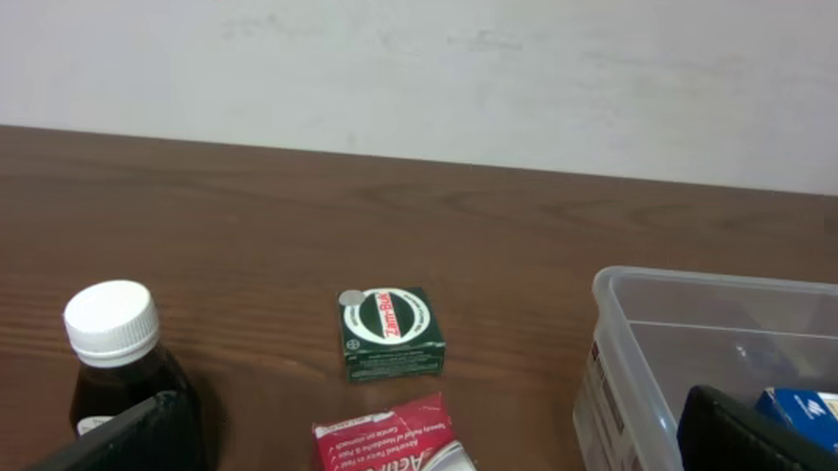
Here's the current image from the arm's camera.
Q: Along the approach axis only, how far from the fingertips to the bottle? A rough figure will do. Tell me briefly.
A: Still 83 millimeters.
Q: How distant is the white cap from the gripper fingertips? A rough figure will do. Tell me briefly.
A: About 152 millimeters from the white cap.
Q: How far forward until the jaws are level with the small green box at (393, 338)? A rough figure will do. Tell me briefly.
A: 187 millimeters in the pointing direction.
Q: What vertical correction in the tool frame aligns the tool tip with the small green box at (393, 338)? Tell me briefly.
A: It's 126 millimeters down in the gripper's frame.
